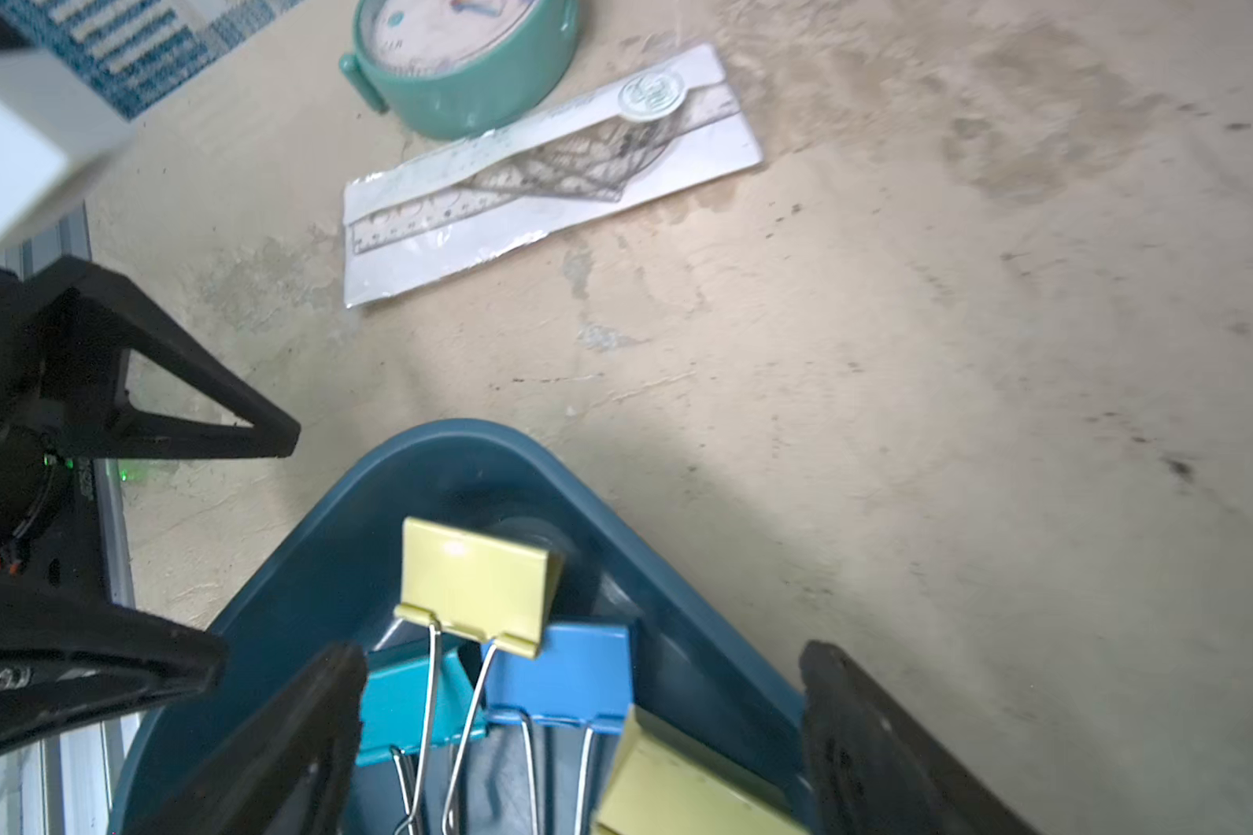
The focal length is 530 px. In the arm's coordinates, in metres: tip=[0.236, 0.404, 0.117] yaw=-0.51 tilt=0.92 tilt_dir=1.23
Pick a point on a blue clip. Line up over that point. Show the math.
Blue clip: at (571, 687)
Spot straight below the gripper: (642, 666)
Gap right in the image ≈ -0.023 m
Gap up in the image ≈ -0.006 m
Image right, in the arm's axes = (cos(yaw), sin(yaw)) = (cos(-0.51), sin(-0.51)) = (0.873, -0.488)
Image up, in the arm's axes = (-sin(yaw), cos(yaw)) = (0.488, 0.873)
Move = gap right * image right + gap up * image up = -0.023 * (0.873, -0.488) + (-0.006) * (0.488, 0.873) = (-0.023, 0.006) m
Target = tip + move = (0.236, 0.404) + (-0.023, 0.006) = (0.213, 0.410) m
Distance to move = sqrt((-0.023)^2 + 0.006^2) = 0.024 m
Already lined up (within 0.02 m)? 0.024 >= 0.02, so no
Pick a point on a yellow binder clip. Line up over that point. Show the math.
Yellow binder clip: at (681, 799)
Spot straight below the gripper: (642, 666)
Gap right in the image ≈ 0.010 m
Gap up in the image ≈ -0.031 m
Image right, in the arm's axes = (cos(yaw), sin(yaw)) = (cos(-0.51), sin(-0.51)) = (0.873, -0.488)
Image up, in the arm's axes = (-sin(yaw), cos(yaw)) = (0.488, 0.873)
Move = gap right * image right + gap up * image up = 0.010 * (0.873, -0.488) + (-0.031) * (0.488, 0.873) = (-0.006, -0.032) m
Target = tip + move = (0.236, 0.404) + (-0.006, -0.032) = (0.230, 0.372) m
Distance to move = sqrt((-0.006)^2 + (-0.032)^2) = 0.033 m
Already lined up (within 0.02 m)? 0.033 >= 0.02, so no
